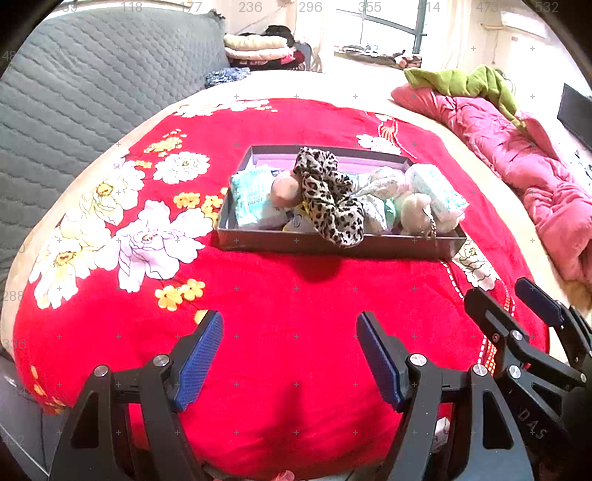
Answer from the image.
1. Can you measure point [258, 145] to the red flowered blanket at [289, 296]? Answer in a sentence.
It's about 28.4cm.
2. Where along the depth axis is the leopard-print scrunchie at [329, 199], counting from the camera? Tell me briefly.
Roughly 20.8cm from the viewpoint.
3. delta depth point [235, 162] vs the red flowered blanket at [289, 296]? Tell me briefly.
Roughly 15.3cm farther from the camera.
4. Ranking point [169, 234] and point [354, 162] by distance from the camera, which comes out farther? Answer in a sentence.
It would be point [354, 162].
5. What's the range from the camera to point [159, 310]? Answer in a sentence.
Point [159, 310] sits about 18.7cm away.
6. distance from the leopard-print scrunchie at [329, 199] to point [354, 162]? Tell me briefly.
Best guess: 23.0cm.
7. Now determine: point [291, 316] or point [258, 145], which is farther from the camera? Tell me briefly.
Point [258, 145], by depth.
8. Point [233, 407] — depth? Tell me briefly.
14.5cm or so.
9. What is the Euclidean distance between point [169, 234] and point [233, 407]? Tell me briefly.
Best guess: 20.7cm.
